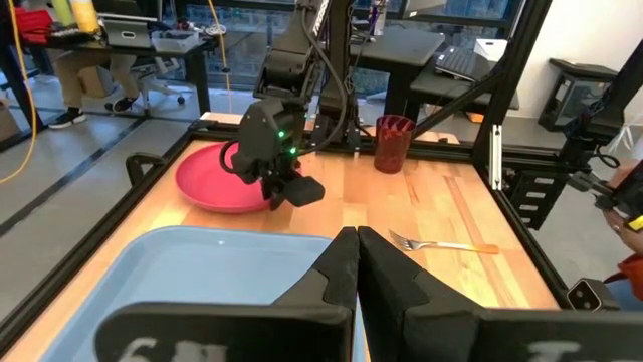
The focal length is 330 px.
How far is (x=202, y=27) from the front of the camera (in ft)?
7.40

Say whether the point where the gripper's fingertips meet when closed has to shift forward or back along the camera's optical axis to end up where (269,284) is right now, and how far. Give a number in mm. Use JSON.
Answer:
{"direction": "forward", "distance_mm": 356}

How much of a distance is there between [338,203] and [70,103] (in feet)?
10.16

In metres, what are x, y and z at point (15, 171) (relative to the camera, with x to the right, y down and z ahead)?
(-1.953, -0.082, 2.036)

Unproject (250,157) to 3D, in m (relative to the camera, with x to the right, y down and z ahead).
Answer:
(-0.105, -0.038, 0.462)

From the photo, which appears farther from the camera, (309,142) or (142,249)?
(309,142)

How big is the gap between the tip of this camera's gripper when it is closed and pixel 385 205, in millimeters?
546

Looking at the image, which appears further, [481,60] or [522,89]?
[522,89]

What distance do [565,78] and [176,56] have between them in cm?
322.6

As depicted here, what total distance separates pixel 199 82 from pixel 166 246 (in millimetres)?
1907

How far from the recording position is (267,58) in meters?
0.46

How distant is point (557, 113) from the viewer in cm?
300.2

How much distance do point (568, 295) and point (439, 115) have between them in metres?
0.43

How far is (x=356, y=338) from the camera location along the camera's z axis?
1.271 feet

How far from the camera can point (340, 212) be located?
61.6 centimetres

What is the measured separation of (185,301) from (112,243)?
180mm

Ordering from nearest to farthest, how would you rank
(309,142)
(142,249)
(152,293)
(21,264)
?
(152,293) < (142,249) < (309,142) < (21,264)

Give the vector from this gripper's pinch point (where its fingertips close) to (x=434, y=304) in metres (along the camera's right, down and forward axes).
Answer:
(0.010, 0.002, -0.051)

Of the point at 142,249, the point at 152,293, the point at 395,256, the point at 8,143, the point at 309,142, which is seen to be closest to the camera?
the point at 395,256

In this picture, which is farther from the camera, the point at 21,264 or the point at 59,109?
the point at 59,109

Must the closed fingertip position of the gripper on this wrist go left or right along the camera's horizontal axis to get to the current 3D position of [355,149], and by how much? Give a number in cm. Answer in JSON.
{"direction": "right", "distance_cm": 6.5}

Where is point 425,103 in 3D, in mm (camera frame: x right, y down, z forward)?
(348, -279, 1117)

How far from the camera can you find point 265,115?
418mm

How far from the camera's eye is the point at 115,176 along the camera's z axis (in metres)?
2.05

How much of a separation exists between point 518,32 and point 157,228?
76.6 centimetres

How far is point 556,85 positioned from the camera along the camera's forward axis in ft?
9.88

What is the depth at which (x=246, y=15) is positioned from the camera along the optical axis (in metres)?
3.28
